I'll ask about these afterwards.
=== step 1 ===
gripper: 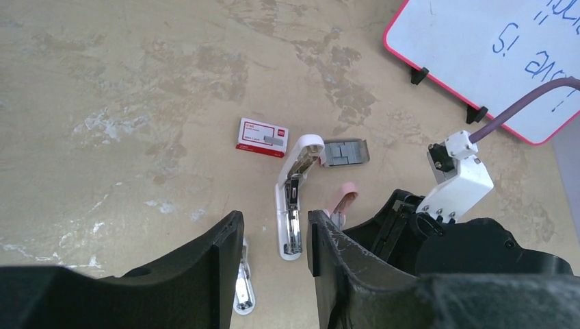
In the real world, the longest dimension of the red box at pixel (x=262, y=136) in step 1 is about 68 millimeters.
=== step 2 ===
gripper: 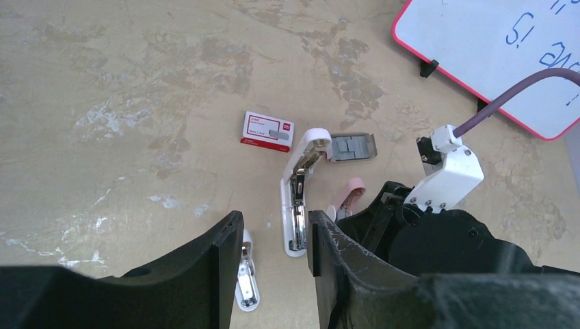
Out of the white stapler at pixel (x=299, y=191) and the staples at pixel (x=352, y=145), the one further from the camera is the staples.
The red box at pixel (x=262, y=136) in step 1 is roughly 42 millimeters across.
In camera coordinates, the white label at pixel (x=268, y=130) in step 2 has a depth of 394 millimeters.
